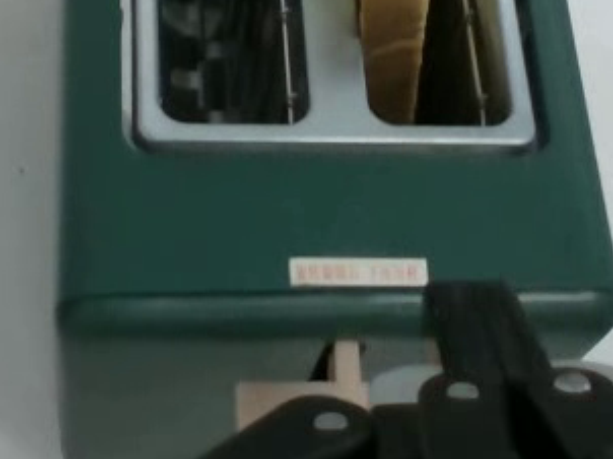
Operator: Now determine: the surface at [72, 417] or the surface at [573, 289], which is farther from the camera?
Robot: the surface at [72, 417]
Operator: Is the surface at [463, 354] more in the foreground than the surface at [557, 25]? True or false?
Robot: true
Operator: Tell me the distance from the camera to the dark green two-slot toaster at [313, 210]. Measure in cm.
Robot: 26.7 centimetres
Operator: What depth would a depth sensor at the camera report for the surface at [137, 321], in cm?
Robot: 25.5 centimetres
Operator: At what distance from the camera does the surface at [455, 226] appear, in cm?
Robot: 27.1 centimetres
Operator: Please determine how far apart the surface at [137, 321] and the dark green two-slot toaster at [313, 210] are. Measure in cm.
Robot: 4.5 centimetres
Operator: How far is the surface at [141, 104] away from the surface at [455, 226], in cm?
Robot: 7.5 centimetres
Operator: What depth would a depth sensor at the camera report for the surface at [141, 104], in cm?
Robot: 27.1 centimetres
